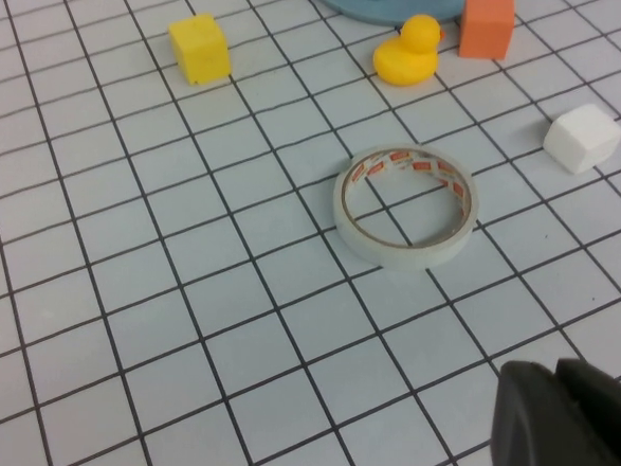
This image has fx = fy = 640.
I want to know how far the surface at [162, 205] is from the camera.
A) 0.432 metres
B) 0.270 metres
A) 0.432 metres

what depth is the surface at [306, 226] at
A) 0.420 metres
B) 0.816 metres
C) 0.111 metres
D) 0.216 metres
A) 0.420 metres

the surface at [131, 232] further than 0.89 metres from cam
A) No
B) Yes
A) No

Depth of the surface at [437, 463] from the viewer?
A) 0.333 metres
B) 0.151 metres
A) 0.333 metres

How far would I have to move to get from the surface at [131, 232] to the surface at [539, 219] in a straight line?
A) 0.265 metres
B) 0.376 metres
C) 0.534 metres
D) 0.187 metres
A) 0.265 metres

What's the distance from my viewpoint to the surface at [280, 399]?
A) 0.353 metres
B) 0.570 metres
A) 0.353 metres

What's the camera's distance to the surface at [407, 460]?
A) 0.169 metres
B) 0.333 metres
C) 0.657 metres
B) 0.333 metres

